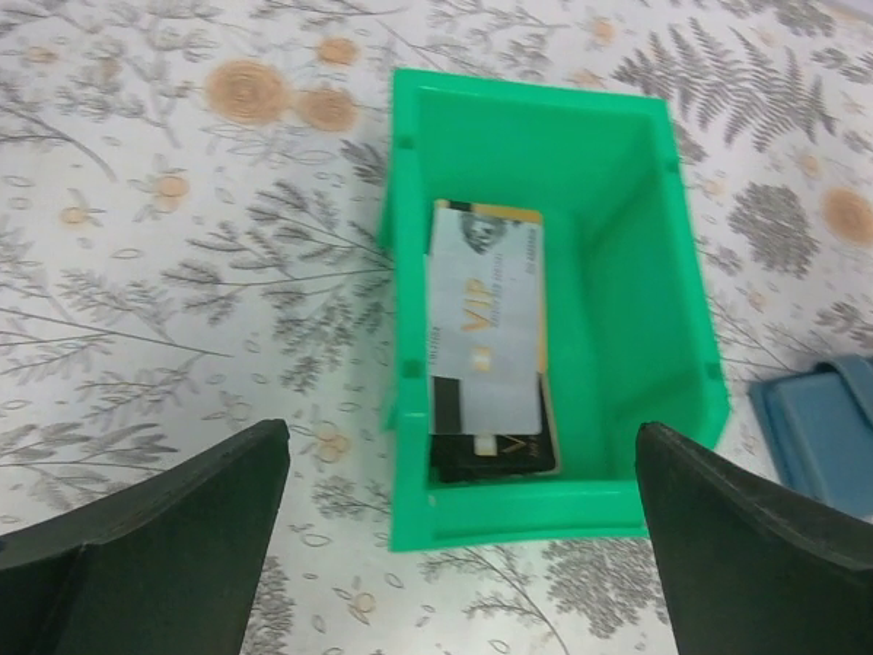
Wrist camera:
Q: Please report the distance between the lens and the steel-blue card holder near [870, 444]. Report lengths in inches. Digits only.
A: 12.1
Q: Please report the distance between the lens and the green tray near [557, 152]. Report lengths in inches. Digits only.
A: 11.1
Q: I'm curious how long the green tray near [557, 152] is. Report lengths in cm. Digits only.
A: 18.1
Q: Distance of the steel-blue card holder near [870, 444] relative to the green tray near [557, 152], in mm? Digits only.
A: 210
